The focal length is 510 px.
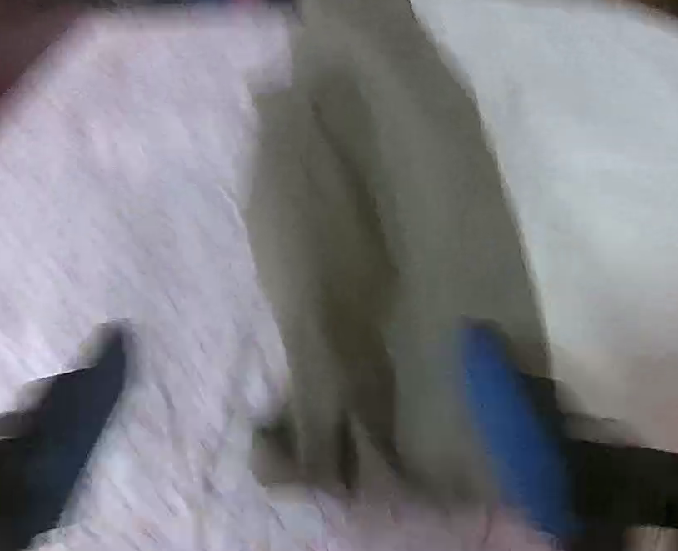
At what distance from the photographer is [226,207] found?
0.255 m

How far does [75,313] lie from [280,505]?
122mm

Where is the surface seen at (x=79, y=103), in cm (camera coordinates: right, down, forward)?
(-18.4, -11.8, 31.6)

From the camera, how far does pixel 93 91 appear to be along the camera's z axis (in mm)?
328

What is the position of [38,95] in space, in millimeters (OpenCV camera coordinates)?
(-228, -131, 325)

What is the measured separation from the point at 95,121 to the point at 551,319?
0.296 meters

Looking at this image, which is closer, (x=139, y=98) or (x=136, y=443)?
(x=136, y=443)

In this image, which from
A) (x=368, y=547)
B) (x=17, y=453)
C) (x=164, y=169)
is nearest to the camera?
(x=17, y=453)

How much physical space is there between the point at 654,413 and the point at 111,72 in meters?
0.411

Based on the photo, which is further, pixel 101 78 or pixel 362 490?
pixel 101 78

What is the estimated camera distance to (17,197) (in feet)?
0.826

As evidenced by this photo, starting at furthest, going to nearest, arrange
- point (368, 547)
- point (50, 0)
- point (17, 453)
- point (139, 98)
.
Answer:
1. point (50, 0)
2. point (139, 98)
3. point (368, 547)
4. point (17, 453)

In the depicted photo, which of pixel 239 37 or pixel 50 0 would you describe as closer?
pixel 239 37

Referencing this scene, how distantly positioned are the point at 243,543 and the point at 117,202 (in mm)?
185

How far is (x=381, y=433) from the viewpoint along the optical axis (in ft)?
0.560

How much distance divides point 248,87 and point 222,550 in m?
0.287

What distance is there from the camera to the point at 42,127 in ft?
0.974

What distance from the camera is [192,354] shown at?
7.87 inches

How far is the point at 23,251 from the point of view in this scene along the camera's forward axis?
0.227 m

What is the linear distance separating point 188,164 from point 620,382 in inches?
9.73

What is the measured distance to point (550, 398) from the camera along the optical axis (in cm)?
7.9

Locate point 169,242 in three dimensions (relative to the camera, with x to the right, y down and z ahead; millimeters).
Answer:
(-81, -15, 238)

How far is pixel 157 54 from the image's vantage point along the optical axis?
14.29 inches
